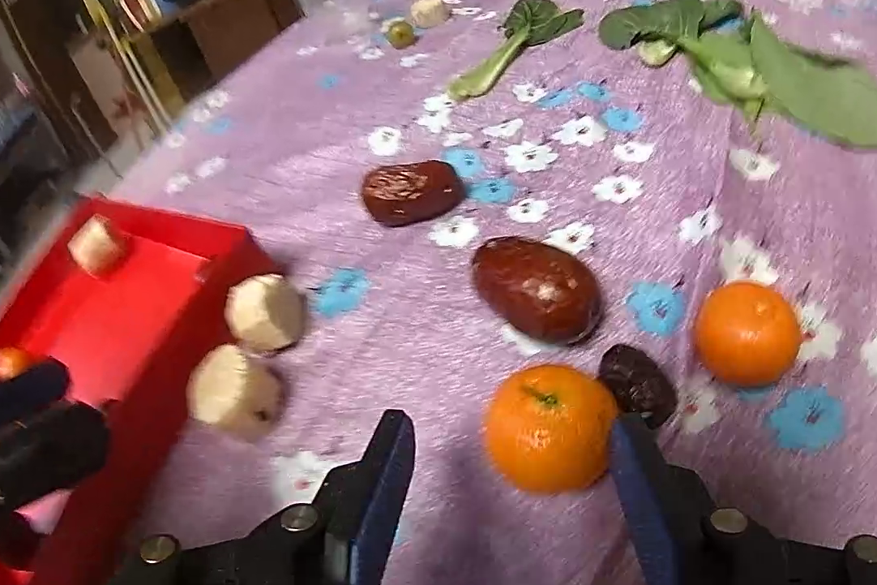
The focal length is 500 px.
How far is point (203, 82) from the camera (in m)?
1.741
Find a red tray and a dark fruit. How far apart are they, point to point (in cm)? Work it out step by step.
Red tray: pixel (131, 333), depth ~ 21.1 cm
Dark fruit: pixel (635, 380), depth ~ 13.6 cm
Offset in the image plane ~ 23.8 cm
Depth offset = 21.1 - 13.6 = 7.5 cm
Total distance = sqrt(offset in the image plane**2 + depth offset**2) = sqrt(23.8**2 + 7.5**2) = 25.0 cm
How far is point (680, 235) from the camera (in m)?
0.184
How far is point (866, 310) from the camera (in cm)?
14.8
